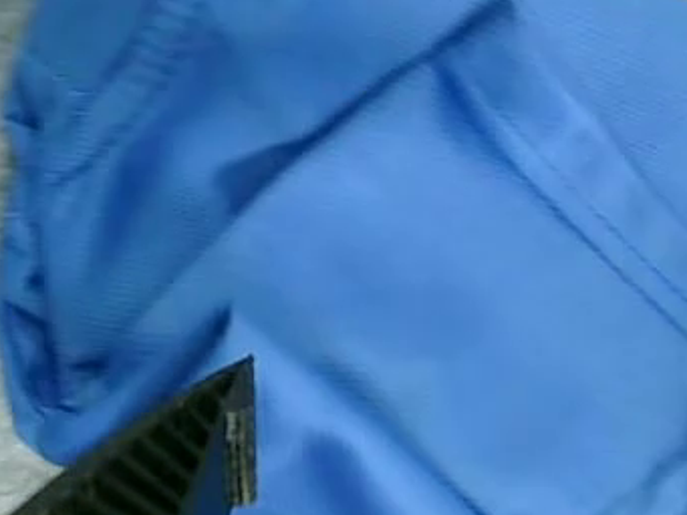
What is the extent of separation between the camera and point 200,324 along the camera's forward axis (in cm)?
16.6

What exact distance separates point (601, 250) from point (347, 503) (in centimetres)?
6.8

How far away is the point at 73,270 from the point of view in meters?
0.167

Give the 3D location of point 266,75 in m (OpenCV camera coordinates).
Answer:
(-0.014, -0.034, 0.167)

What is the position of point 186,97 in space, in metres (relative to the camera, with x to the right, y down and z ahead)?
(-0.029, -0.029, 0.166)

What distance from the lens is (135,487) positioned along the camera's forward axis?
10.3cm

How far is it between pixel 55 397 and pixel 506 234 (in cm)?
9.0

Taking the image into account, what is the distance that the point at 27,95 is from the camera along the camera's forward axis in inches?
6.42

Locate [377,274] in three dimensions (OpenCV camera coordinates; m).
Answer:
(0.006, 0.003, 0.168)

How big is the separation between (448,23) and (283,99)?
0.034 metres

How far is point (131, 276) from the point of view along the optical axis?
167 mm

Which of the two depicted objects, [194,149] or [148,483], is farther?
[194,149]

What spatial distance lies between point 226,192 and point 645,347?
3.39 inches

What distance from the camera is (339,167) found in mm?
167

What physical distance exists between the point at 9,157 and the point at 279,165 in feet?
0.164

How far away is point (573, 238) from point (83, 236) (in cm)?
9.2

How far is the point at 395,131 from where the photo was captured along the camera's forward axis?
0.170 metres

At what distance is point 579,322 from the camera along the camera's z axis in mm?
178

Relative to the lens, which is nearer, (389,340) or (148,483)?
(148,483)

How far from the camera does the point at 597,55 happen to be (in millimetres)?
175
